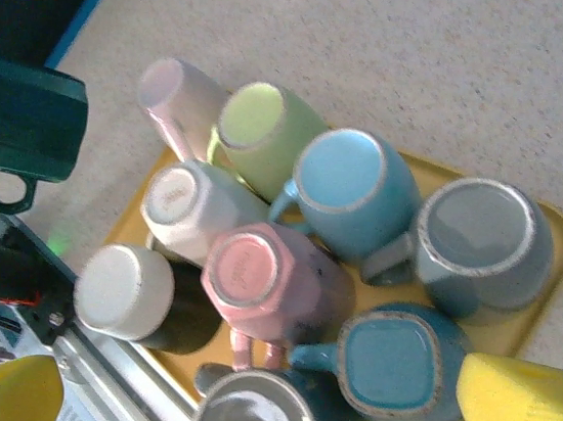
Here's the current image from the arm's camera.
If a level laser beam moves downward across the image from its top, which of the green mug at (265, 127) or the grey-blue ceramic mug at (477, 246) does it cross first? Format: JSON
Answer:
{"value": "the green mug"}
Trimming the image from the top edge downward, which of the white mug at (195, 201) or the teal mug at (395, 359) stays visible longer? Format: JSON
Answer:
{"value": "the teal mug"}
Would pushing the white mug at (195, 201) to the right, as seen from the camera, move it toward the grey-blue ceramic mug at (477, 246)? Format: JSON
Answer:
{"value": "yes"}
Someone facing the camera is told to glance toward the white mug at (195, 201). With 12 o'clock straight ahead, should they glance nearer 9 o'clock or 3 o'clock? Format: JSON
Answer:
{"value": "3 o'clock"}
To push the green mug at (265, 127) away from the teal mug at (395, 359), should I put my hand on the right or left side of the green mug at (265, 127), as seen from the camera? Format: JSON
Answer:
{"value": "right"}
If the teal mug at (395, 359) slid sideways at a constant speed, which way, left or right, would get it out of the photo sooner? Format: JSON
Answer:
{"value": "right"}
